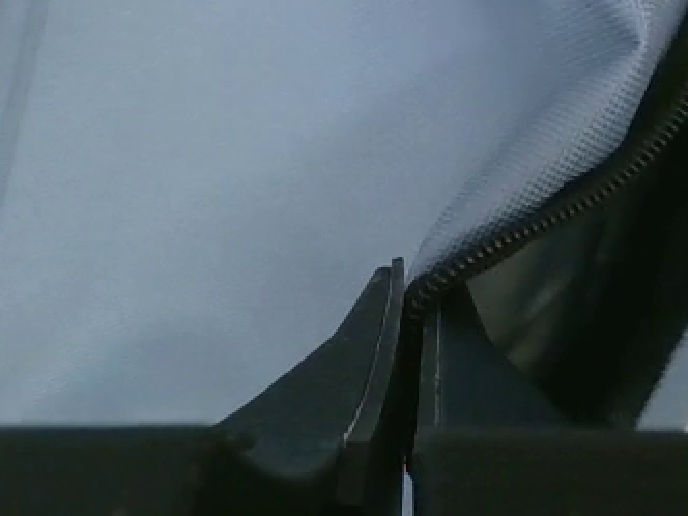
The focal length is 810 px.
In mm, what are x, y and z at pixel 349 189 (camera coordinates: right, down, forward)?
(2, -18, 215)

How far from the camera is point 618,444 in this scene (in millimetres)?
32

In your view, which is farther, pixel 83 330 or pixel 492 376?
pixel 83 330

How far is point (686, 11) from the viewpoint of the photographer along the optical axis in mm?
125

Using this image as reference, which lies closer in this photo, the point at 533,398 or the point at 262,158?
the point at 533,398

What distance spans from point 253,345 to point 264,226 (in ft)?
0.121

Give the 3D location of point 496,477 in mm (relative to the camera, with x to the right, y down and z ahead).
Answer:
(6, 9, 32)

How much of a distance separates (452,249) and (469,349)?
0.029 meters

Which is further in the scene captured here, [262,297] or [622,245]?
[262,297]

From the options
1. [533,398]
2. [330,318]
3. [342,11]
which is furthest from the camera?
[330,318]

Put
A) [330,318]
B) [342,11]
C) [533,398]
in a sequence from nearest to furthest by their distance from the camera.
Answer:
1. [533,398]
2. [342,11]
3. [330,318]

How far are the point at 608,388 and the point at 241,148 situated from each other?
114mm

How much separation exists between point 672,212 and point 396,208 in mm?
70

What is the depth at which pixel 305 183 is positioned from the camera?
0.217 metres

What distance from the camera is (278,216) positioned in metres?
0.222

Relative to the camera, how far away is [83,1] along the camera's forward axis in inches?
8.31

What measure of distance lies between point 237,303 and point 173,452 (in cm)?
20.2

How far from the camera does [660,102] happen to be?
0.125 metres

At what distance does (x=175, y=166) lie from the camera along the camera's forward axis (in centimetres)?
22.2

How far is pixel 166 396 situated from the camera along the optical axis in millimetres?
253

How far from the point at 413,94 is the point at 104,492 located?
172 millimetres

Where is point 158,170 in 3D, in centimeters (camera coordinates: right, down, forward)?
(-4.9, -2.4, 22.3)

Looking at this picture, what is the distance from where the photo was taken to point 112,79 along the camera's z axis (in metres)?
0.217
